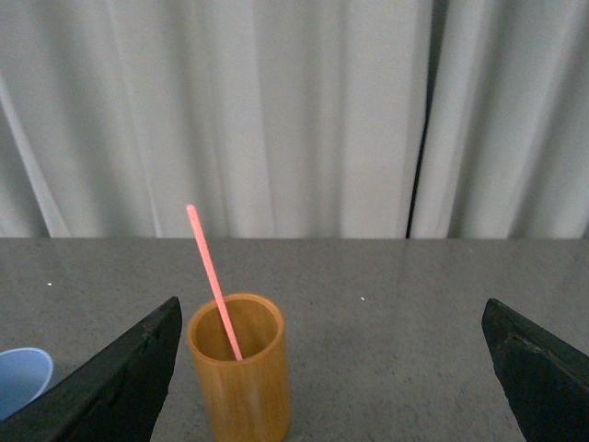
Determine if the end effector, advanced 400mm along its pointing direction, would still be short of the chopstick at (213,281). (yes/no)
No
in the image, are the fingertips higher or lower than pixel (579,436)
Higher
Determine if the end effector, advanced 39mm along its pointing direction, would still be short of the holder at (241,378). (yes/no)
Yes
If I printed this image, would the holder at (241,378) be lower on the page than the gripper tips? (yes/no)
Yes
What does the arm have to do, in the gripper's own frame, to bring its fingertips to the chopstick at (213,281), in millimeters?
Left: 77mm, then down: 125mm, then forward: 167mm
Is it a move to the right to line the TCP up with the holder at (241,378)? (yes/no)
No
